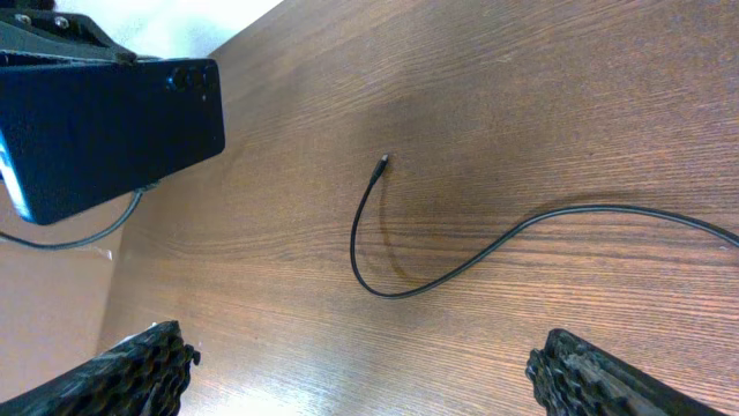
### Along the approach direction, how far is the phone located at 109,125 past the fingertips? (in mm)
136 mm.

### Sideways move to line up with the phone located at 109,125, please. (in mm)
Estimate: 145 mm left.

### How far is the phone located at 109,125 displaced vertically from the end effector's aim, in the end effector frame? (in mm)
Around 26 mm up, I think.

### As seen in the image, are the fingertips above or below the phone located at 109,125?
In the image, the fingertips are below the phone located at 109,125.

